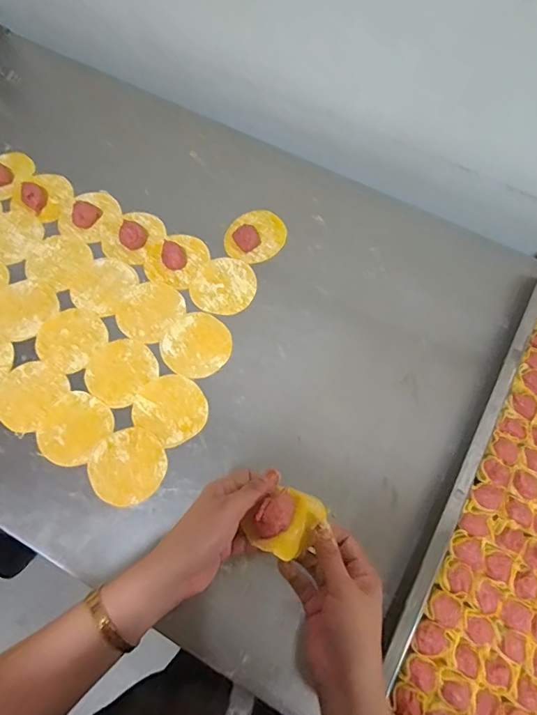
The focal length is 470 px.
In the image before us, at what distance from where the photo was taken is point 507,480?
19.27 inches

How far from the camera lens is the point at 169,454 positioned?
0.524 meters

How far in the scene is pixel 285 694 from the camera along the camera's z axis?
1.449ft

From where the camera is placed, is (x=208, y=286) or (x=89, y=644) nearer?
(x=89, y=644)

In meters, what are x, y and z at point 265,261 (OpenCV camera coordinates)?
(-0.004, -0.126, 0.621)

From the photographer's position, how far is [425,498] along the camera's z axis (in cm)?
51.7

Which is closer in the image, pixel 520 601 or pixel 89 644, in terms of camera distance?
pixel 89 644

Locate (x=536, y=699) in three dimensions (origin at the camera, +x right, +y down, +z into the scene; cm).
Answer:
(23.7, 30.3, 41.7)

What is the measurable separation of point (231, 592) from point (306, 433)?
18.1 cm

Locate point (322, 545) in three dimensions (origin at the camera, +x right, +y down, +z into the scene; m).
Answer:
(0.045, 0.155, 0.389)

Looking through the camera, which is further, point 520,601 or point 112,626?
point 520,601

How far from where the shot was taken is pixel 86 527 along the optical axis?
0.499m

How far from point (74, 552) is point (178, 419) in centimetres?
17.3

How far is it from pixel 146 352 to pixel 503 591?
1.486 feet

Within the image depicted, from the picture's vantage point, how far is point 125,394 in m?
0.550

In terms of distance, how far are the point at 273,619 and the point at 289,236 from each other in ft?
1.499

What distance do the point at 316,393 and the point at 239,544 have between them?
202mm

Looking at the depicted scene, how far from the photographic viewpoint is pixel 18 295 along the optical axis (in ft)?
1.957

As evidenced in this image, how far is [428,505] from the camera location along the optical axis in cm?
51.6

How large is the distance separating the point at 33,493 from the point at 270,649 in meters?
0.295

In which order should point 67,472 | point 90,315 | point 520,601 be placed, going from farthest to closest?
point 90,315 > point 67,472 > point 520,601

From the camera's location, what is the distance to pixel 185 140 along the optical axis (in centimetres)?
69.0

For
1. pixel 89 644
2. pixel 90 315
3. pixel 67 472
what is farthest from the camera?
pixel 90 315
